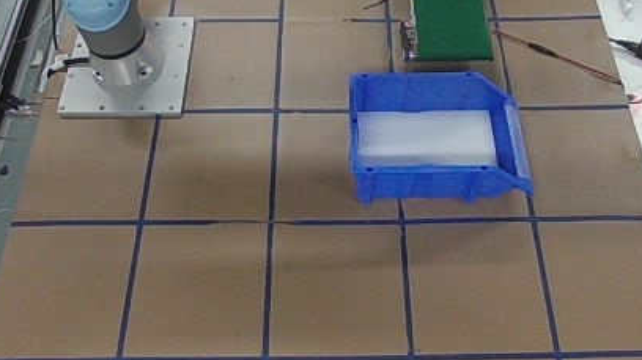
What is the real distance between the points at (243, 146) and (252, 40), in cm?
26.5
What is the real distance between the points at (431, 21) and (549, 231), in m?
0.48
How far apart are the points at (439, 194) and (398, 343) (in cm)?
27.8
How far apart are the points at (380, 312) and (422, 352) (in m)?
0.09
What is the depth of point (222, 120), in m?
1.18
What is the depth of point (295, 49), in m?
1.26
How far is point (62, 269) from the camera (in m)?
1.02
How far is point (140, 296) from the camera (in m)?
1.00
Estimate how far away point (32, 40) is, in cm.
228.4
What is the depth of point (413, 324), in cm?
97.1
